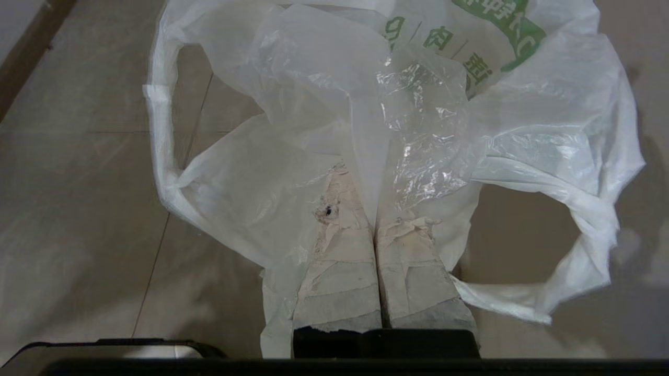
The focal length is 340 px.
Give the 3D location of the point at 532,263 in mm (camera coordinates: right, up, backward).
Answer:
(399, -151, -666)

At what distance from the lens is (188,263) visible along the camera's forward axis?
73.9 cm

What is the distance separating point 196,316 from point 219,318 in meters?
0.049

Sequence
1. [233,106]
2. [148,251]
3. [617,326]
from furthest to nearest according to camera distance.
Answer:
1. [233,106]
2. [148,251]
3. [617,326]

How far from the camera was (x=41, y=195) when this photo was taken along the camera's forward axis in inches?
33.22

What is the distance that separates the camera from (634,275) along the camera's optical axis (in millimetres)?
655

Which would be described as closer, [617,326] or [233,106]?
[617,326]

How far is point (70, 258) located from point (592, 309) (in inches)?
43.60

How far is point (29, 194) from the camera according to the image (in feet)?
2.781

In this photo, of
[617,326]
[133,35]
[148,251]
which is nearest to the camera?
[617,326]

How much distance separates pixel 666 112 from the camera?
0.824 m

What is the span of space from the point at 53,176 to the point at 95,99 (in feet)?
0.847

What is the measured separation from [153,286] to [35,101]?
74.3cm

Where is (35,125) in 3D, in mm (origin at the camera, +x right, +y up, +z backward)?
(-851, 180, -952)

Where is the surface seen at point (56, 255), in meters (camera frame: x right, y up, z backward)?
(-0.639, -0.156, -0.768)

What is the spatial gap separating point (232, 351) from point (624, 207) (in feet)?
2.856

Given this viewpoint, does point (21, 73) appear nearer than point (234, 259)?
No

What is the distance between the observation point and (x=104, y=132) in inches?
36.28

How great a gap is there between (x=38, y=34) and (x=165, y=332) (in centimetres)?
107.0

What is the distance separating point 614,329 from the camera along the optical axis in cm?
61.1

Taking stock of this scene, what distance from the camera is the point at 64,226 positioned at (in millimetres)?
801

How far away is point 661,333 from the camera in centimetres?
59.9
